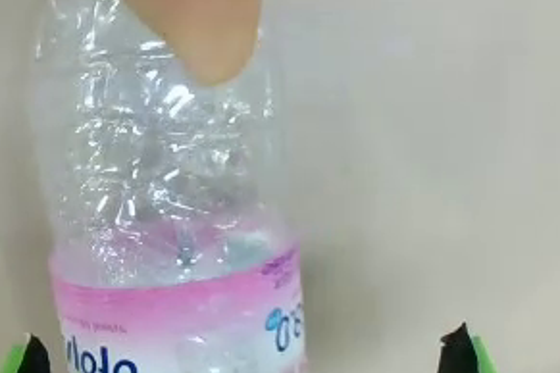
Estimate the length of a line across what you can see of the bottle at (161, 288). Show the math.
Actual size ~ 5.1 cm
Endpoints: (56, 301), (297, 272)
Size in the image = sqrt((297 - 56)**2 + (301 - 272)**2) = 243 px
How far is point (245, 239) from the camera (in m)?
0.138
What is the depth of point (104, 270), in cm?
13.5
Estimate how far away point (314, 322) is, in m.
0.192
